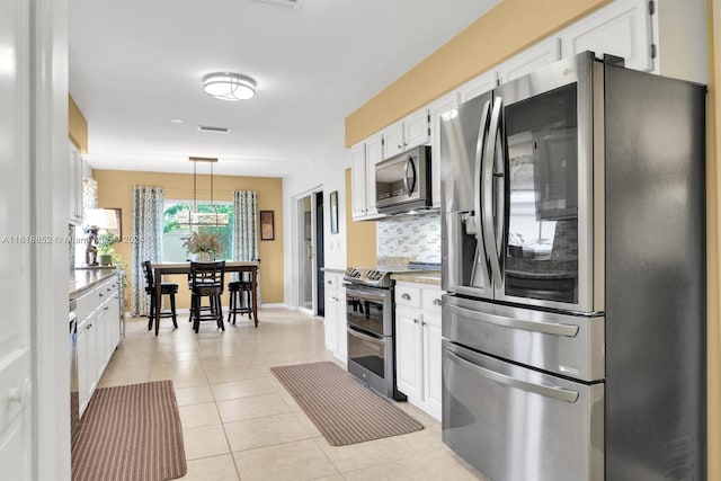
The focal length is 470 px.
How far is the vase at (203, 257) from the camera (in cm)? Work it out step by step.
Edges: (189, 257), (214, 257)
Real span ≈ 40.6 cm
Apparent span = 214 - 189 = 25 px
Distance from the camera = focal length * real span / apparent span = 470 * 40.6 / 25 = 763.3 cm
